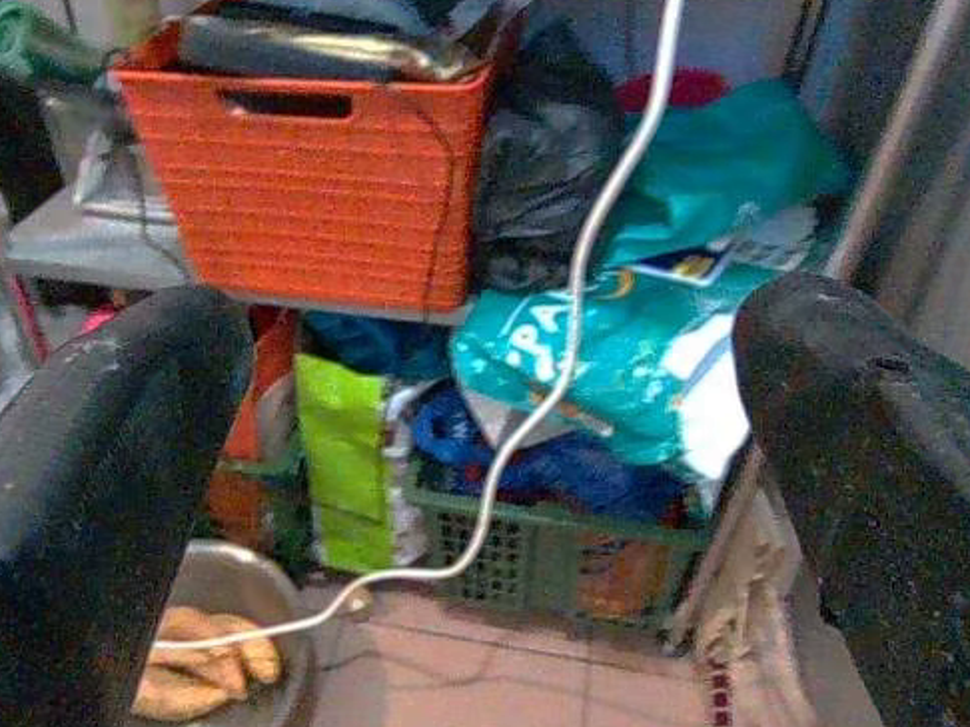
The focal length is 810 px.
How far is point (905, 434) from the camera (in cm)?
6.8
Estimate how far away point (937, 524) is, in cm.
6.4
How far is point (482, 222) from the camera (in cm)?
64.0
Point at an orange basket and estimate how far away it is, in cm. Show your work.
Pixel: (324, 190)
Endpoints: (145, 152), (473, 188)
Span in the image = √((473 − 145)² + (188 − 152)²) = 330 px
Physical span ≈ 27.0 cm
Distance = focal length × physical span ÷ span in the image = 810 × 27.0 ÷ 330 = 66.3 cm
